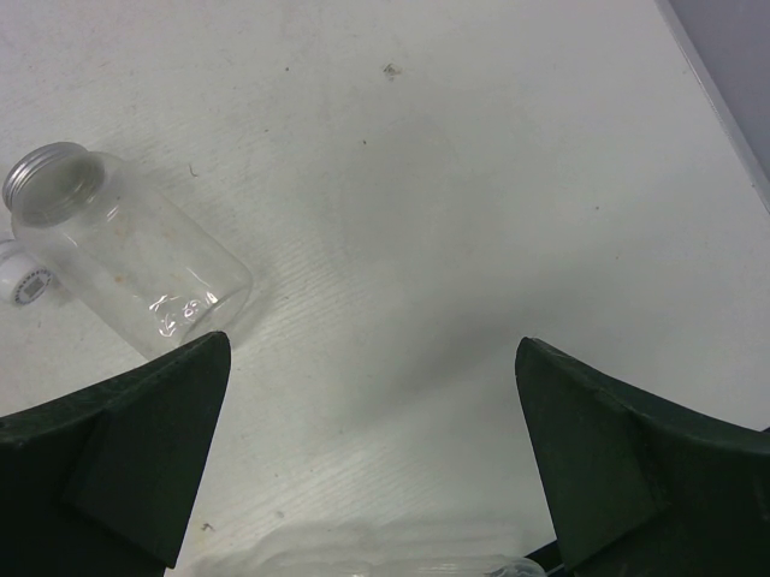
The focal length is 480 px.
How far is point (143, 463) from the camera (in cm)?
9.6
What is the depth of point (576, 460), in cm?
10.3
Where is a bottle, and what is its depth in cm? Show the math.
Location: (118, 245)
Edges: (78, 296), (164, 197)
Span in the image = sqrt((164 - 78)^2 + (296 - 197)^2) = 131 px
Actual span ≈ 7.8 cm
Distance from the camera = focal length * actual span / span in the image = 480 * 7.8 / 131 = 28.6 cm
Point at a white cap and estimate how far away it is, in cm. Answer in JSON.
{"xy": [25, 279], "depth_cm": 25.8}
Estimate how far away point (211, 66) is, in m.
0.30
